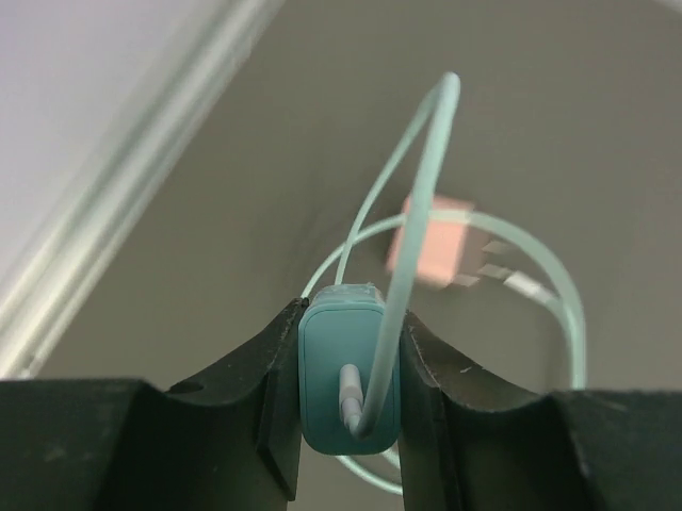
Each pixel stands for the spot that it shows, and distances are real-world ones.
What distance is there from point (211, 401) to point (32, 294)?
0.707 feet

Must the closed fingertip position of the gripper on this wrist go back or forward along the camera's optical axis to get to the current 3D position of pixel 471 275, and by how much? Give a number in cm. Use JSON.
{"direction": "forward", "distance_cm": 5.5}

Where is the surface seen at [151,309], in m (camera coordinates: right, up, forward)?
(-0.104, -0.028, 0.221)

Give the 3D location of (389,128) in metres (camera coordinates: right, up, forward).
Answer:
(0.025, 0.075, 0.242)

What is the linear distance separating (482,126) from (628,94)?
9.7cm

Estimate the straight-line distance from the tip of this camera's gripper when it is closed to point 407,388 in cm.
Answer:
4.6

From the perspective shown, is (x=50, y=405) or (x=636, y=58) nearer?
(x=50, y=405)

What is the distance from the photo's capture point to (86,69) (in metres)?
0.226

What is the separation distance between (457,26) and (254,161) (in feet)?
0.498

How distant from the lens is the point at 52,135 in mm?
227

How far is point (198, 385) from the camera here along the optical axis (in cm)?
7.5

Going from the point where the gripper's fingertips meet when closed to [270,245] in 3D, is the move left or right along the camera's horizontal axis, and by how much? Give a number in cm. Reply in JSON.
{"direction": "left", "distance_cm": 4.3}

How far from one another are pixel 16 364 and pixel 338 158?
20.2 cm

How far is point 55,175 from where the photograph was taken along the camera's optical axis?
9.15 inches

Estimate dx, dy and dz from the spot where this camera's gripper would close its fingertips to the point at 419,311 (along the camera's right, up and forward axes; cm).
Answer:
(3.8, -1.1, 7.6)

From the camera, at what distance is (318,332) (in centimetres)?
11.3

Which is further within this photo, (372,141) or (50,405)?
(372,141)

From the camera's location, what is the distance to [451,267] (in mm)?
202

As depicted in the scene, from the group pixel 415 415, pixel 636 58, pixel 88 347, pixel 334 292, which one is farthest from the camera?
pixel 636 58

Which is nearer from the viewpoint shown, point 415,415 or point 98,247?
point 415,415

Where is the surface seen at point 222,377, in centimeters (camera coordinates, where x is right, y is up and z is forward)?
(-2.4, -2.4, 8.0)

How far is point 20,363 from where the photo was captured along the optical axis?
0.213 metres

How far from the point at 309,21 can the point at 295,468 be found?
0.799 feet

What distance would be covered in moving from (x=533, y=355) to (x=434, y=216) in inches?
3.75

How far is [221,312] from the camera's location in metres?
0.222

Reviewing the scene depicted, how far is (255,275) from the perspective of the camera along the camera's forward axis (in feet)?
0.740

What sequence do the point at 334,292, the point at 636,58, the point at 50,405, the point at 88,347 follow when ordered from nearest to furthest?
the point at 50,405, the point at 334,292, the point at 88,347, the point at 636,58
